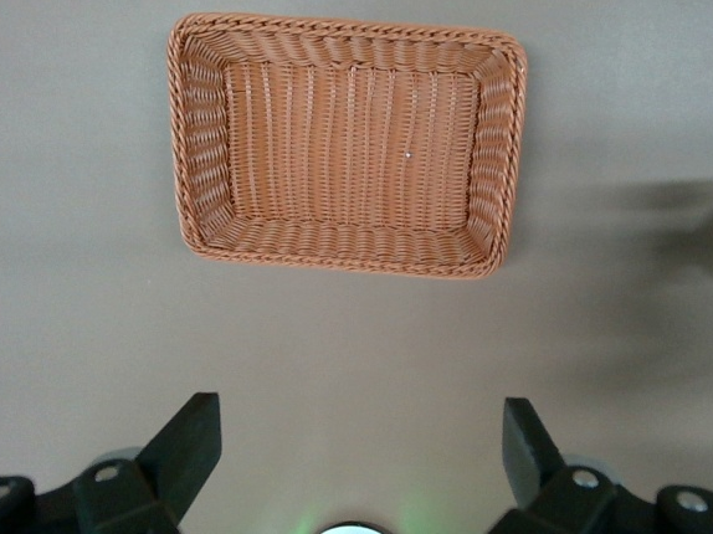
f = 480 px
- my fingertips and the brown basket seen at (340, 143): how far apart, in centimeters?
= 40.9
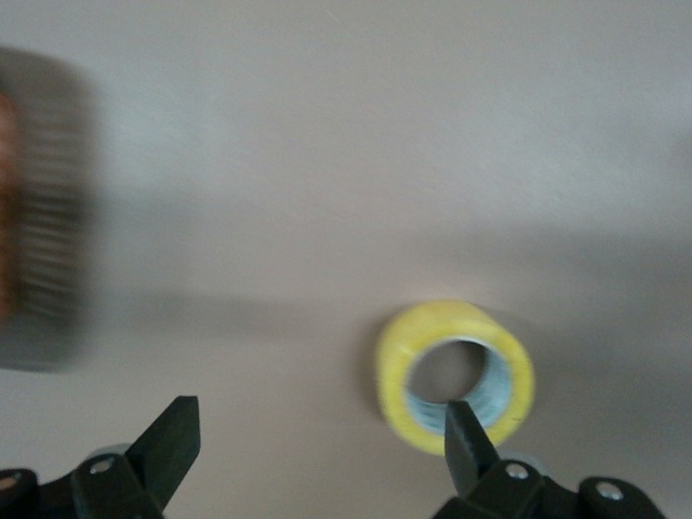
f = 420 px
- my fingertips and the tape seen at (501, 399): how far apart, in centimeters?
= 20.4
